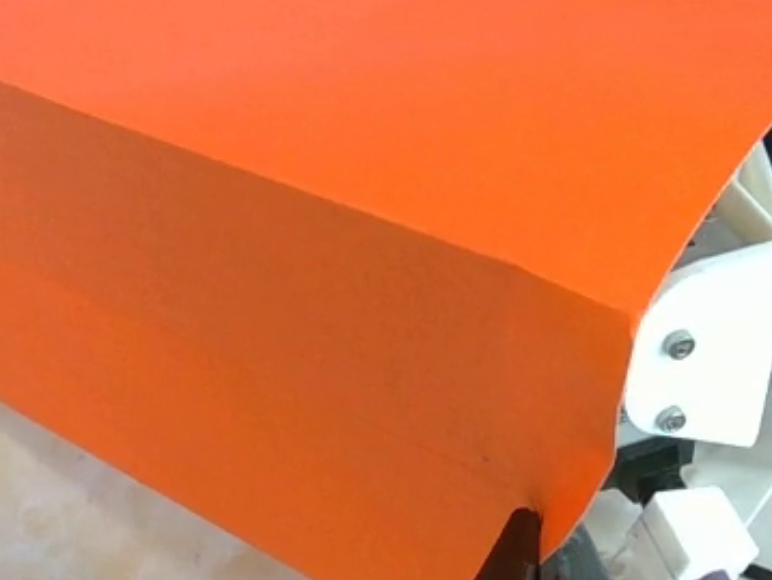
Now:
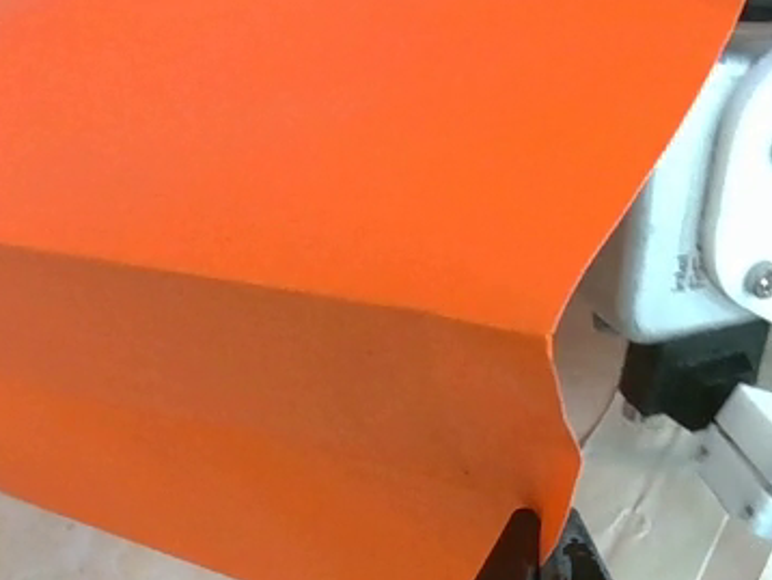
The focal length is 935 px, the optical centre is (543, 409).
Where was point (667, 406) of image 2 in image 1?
moved
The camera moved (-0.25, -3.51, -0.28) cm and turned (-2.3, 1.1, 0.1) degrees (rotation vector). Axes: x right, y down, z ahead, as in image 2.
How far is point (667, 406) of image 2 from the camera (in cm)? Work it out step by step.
Same point in image 1: it moved, so can't triangulate
Depth by eye: about 14.4 cm
